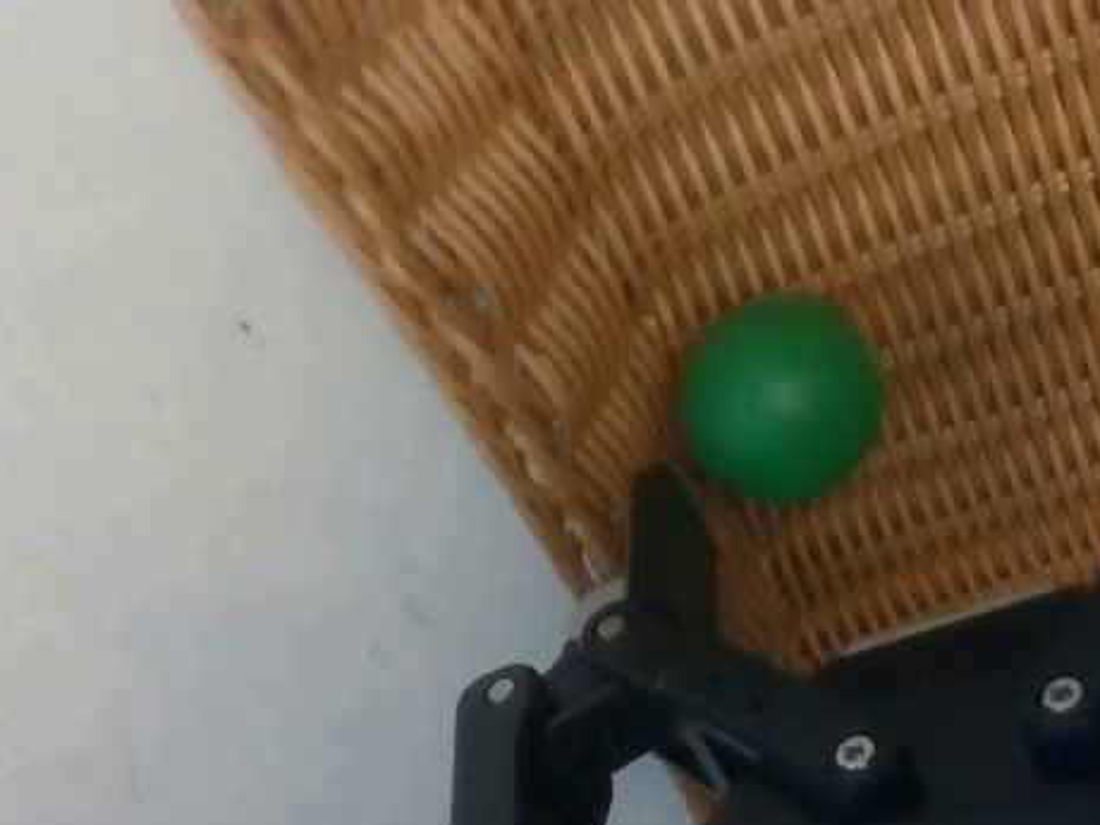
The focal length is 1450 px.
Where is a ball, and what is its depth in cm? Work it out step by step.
Pixel: (780, 398)
Opposite edges: (778, 295), (778, 505)
Size in the image = 505 - 295 = 210 px
Physical size ≈ 4.6 cm
Distance = focal length × physical size / size in the image = 1450 × 4.6 / 210 = 31.8 cm
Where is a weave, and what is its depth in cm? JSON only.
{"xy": [1031, 216], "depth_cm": 32.1}
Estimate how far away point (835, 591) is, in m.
0.37
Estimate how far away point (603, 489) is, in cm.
30.7
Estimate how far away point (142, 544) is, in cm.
36.3
